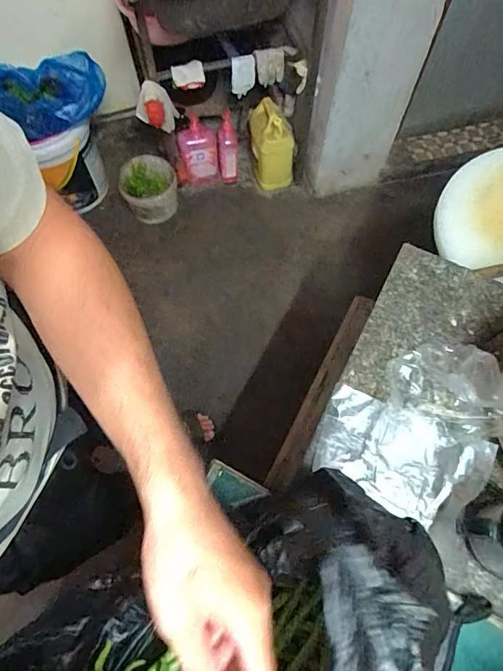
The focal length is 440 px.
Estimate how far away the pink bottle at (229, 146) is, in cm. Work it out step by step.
Endpoints: (226, 108), (226, 183)
Real size ≈ 27.3 cm
Apparent size = 183 − 108 = 75 px
Distance = focal length × real size / apparent size = 440 × 27.3 / 75 = 160.2 cm
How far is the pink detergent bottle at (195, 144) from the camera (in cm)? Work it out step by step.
Endpoints: (191, 113), (205, 183)
Real size ≈ 26.3 cm
Apparent size = √((205 − 191)² + (183 − 113)²) = 71 px
Distance = focal length × real size / apparent size = 440 × 26.3 / 71 = 163.0 cm
